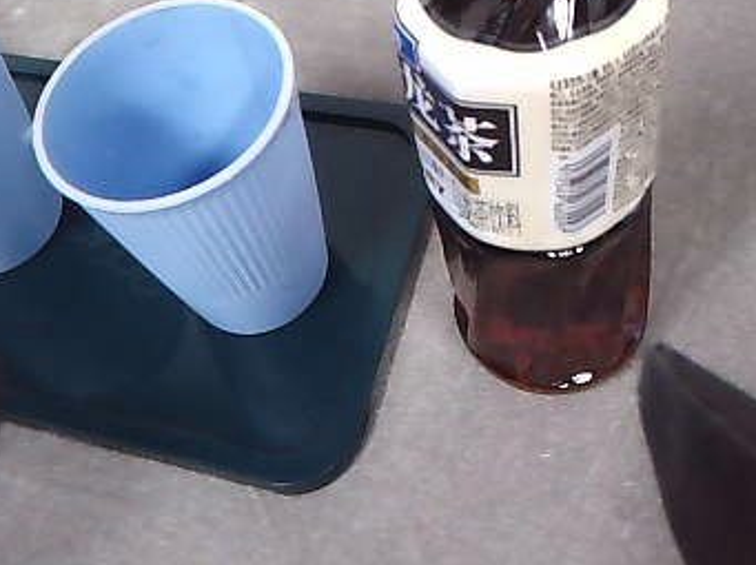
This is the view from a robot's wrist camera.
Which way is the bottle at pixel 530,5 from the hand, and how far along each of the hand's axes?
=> 4.3 cm right, then 2.4 cm up, then 9.7 cm forward
